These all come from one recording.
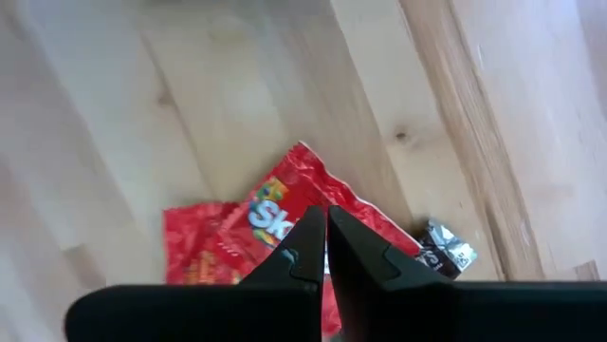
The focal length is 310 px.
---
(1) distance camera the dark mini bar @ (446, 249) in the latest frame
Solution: 16.3 cm
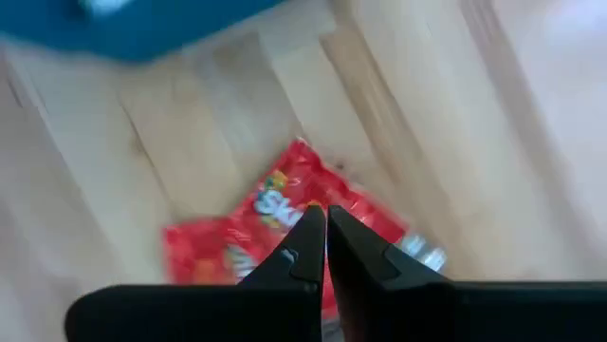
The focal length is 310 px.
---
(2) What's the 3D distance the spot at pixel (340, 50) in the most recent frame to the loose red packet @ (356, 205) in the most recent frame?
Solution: 9.1 cm
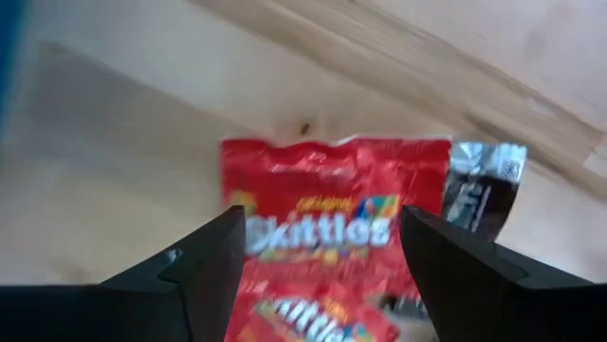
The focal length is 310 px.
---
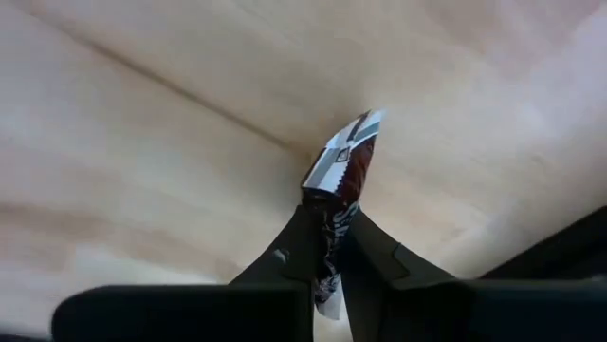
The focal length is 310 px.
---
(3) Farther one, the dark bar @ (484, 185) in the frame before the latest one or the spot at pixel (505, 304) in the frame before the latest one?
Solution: the dark bar @ (484, 185) in the frame before the latest one
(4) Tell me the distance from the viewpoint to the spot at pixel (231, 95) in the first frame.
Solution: 15.4 cm
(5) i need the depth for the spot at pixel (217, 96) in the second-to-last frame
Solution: 12.0 cm
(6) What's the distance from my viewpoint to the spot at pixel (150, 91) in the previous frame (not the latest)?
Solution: 11.9 cm
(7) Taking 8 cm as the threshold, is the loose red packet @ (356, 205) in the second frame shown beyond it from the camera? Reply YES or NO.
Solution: YES
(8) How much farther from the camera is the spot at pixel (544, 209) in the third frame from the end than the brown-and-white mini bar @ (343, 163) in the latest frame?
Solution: 10.8 cm
